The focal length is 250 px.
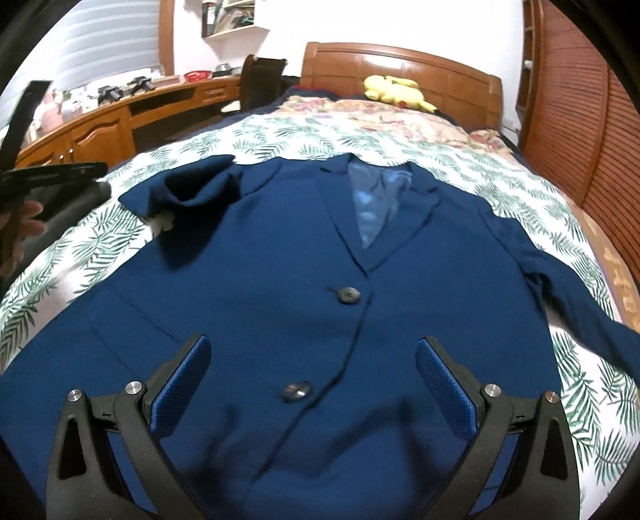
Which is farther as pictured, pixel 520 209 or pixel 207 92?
pixel 207 92

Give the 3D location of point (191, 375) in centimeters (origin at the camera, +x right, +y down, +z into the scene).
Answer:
(-4.9, 4.5, 8.4)

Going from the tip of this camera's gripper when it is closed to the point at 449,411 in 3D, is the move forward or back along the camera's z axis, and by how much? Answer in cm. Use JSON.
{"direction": "back", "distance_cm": 6.0}

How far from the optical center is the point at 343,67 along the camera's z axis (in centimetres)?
130.5

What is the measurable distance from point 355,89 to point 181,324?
1759 mm

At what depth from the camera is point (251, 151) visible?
0.527 metres

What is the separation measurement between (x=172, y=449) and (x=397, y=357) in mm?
162

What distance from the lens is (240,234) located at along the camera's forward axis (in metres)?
0.257

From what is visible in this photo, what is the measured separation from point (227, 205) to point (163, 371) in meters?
0.268

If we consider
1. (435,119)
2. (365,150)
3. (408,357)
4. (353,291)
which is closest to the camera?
(408,357)

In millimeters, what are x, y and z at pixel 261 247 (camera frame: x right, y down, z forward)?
(-52, -19, 246)

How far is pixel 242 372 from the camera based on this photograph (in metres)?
0.146

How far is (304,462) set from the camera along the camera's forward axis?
0.326 feet

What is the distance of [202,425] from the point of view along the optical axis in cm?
11.4

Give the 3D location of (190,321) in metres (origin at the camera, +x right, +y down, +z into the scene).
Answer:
(-0.097, 0.044, 0.175)

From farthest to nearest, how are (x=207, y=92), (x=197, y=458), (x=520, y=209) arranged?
(x=207, y=92), (x=520, y=209), (x=197, y=458)

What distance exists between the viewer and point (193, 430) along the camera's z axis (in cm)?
11.1

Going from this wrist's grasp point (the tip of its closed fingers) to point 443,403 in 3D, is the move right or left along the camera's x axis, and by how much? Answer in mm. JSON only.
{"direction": "right", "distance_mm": 50}

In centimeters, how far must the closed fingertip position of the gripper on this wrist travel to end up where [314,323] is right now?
5.1

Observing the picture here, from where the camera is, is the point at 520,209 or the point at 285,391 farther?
the point at 520,209

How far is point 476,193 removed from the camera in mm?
417

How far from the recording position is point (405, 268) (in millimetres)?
241

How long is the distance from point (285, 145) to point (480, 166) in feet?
1.874

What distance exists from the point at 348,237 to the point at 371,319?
0.117 metres

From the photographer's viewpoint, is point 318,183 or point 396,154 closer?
point 318,183

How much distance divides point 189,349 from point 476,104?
190.7 centimetres

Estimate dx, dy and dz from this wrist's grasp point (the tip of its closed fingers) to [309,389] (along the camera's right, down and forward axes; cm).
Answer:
(-0.3, 3.8, 0.5)
